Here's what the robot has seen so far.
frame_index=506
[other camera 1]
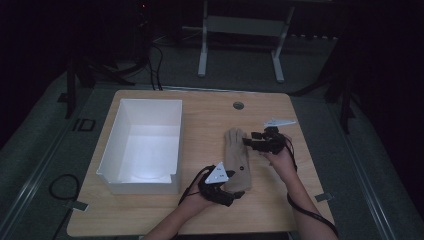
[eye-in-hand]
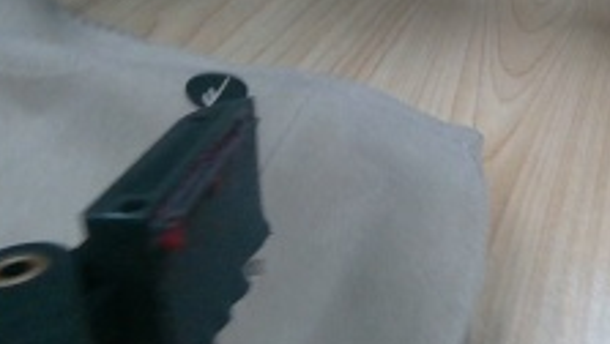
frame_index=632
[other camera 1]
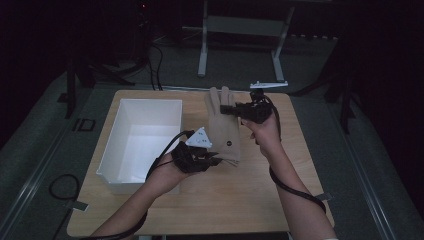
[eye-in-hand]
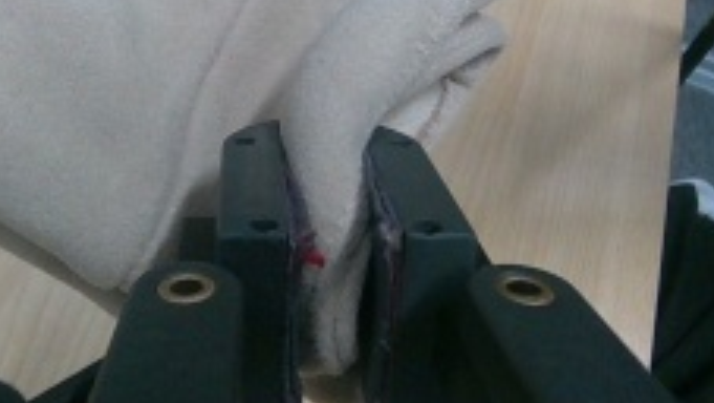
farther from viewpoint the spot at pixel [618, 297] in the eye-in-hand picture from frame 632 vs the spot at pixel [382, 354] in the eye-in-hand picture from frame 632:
spot at pixel [618, 297] in the eye-in-hand picture from frame 632
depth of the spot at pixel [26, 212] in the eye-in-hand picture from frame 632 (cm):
10.3
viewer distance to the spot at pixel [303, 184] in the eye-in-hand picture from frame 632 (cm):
9.5
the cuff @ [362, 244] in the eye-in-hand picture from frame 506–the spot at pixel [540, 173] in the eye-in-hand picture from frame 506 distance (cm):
6.6
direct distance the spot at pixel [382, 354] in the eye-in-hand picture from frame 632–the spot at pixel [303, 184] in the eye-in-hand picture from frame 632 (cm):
2.6
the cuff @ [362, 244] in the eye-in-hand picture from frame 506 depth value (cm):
15.0
